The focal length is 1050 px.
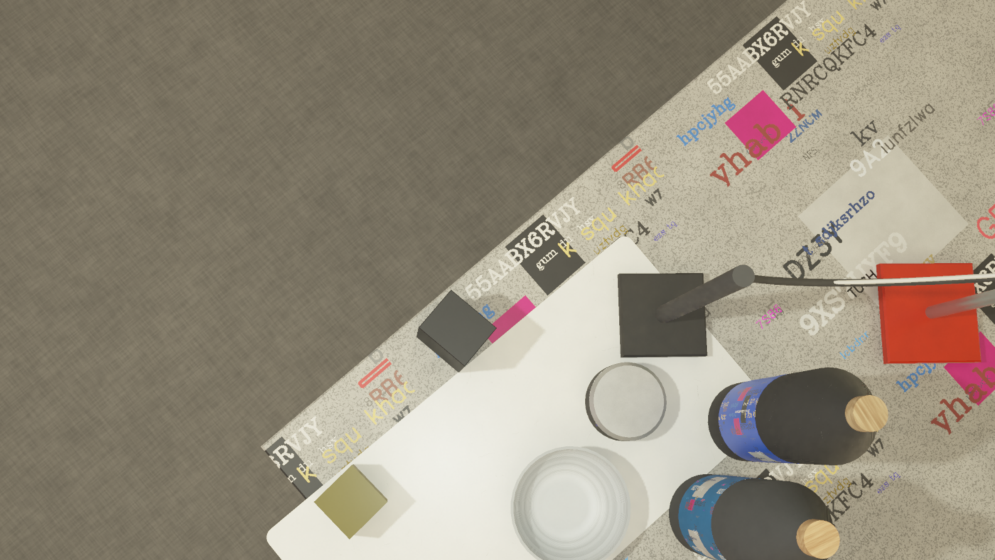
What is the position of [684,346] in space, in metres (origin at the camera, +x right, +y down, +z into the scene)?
(0.208, 0.074, 1.163)

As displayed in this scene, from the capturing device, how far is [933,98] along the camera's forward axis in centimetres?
125.7

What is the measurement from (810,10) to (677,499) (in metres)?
0.605

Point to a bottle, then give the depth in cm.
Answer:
(797,418), 92.6 cm

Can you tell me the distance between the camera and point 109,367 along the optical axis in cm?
175.5

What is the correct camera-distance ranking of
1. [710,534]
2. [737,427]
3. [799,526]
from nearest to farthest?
1. [799,526]
2. [710,534]
3. [737,427]

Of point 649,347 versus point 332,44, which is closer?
point 649,347

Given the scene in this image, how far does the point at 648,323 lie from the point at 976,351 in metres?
0.382

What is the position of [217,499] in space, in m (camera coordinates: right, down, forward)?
(-0.466, 0.364, 1.739)

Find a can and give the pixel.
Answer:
[625,401]

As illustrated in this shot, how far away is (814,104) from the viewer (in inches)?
48.86

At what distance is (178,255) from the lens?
1.795m

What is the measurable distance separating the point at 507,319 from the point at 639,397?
16.9 centimetres

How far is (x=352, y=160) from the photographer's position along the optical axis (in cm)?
185.1

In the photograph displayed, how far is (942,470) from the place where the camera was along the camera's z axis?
3.894 feet

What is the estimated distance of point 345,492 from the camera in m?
1.065

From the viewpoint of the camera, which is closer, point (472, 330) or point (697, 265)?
point (472, 330)

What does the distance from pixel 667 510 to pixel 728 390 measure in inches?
5.83

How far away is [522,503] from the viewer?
3.673 feet
